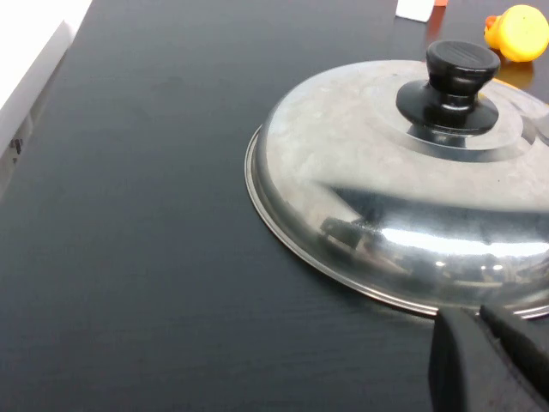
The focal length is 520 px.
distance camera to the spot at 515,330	9.6 cm.
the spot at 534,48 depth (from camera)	45.6 cm.
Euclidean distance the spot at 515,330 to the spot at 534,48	43.7 cm.
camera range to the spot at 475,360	8.6 cm.
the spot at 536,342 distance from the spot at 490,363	1.3 cm.
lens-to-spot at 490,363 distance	8.5 cm.
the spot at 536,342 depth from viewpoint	9.2 cm.
